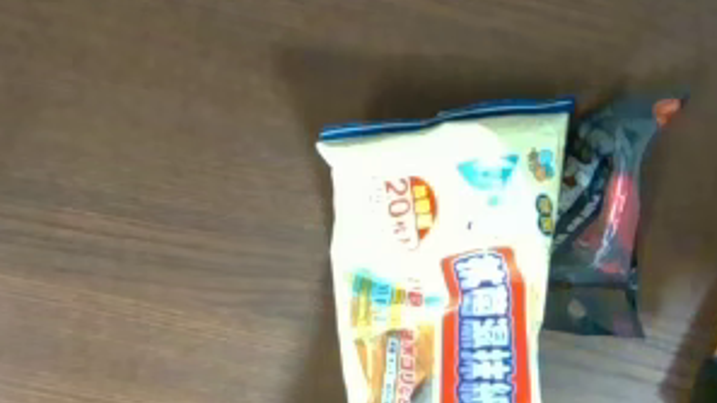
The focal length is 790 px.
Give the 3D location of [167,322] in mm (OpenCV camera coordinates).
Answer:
(-97, 61, 399)

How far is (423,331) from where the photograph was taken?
394 mm

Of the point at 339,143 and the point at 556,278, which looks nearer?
the point at 339,143

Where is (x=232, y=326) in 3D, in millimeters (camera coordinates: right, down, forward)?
(-65, 64, 406)

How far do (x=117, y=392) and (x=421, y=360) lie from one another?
15.4 cm

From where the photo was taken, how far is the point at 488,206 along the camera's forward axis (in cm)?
38.9

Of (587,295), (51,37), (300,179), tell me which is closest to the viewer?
(51,37)

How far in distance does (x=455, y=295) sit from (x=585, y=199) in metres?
0.086

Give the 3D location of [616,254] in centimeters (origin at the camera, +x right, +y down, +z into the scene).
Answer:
(13.1, 2.6, 41.5)

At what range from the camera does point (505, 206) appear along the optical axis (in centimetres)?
38.6

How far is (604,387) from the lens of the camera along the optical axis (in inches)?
17.89

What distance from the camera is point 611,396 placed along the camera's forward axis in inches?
17.97

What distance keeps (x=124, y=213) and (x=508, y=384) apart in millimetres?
201

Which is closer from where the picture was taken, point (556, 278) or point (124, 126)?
point (124, 126)

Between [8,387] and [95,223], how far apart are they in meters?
0.093

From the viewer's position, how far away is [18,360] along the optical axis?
38.7cm

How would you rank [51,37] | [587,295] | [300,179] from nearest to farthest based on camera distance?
[51,37] < [300,179] < [587,295]

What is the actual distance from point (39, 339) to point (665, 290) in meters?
0.335

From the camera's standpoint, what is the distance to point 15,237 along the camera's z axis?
37.7 cm

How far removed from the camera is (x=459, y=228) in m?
0.393

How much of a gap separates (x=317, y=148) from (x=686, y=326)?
23.4cm

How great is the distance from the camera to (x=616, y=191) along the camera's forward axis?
0.394 metres

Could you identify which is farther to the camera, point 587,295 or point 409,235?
point 587,295
